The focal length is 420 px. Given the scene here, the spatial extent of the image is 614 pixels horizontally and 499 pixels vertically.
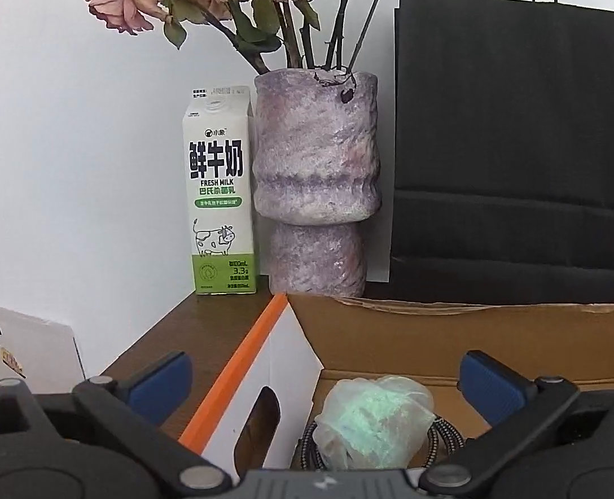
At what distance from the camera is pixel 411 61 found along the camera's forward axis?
13.54 inches

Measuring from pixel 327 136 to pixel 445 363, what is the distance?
8.51 inches

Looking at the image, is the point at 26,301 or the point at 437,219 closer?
the point at 437,219

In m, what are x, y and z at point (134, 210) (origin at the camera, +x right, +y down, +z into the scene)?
(-0.254, -0.057, 0.581)

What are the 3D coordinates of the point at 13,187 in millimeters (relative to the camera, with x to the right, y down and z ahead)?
(-545, -115, 637)

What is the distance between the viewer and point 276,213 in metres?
0.396

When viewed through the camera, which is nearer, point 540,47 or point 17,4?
point 540,47

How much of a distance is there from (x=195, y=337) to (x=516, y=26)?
416 mm

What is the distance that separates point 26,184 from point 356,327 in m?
0.655

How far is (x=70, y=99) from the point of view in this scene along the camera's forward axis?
0.556m

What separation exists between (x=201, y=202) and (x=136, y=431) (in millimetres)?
383

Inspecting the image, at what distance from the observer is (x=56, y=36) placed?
53.2 centimetres

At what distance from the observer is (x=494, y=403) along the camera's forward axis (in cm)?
10.3

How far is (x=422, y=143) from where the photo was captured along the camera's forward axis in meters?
0.359

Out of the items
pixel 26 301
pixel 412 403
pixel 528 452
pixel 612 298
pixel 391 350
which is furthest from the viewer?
pixel 26 301

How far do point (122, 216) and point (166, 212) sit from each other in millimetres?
83

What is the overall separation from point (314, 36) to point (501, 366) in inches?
14.22

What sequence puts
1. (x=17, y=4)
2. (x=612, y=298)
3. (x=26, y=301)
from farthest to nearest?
(x=26, y=301)
(x=17, y=4)
(x=612, y=298)

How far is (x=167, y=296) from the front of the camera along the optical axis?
0.609 m

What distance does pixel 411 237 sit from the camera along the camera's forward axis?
0.381 meters

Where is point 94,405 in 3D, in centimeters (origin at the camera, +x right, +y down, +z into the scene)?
(-4.6, 3.3, 7.9)

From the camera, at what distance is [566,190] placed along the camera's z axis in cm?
33.4

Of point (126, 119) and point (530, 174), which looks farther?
point (126, 119)
